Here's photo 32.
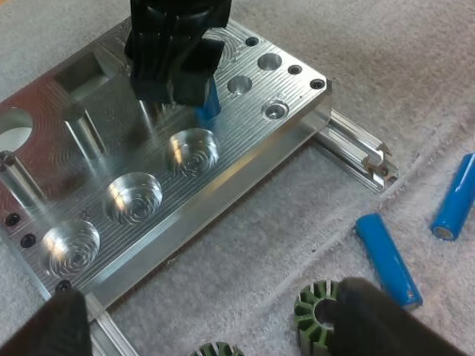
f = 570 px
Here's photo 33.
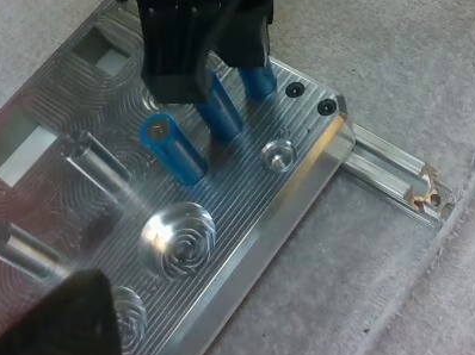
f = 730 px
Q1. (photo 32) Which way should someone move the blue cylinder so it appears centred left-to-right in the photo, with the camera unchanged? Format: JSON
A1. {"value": "left"}

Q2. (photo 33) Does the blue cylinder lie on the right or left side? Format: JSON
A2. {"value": "left"}

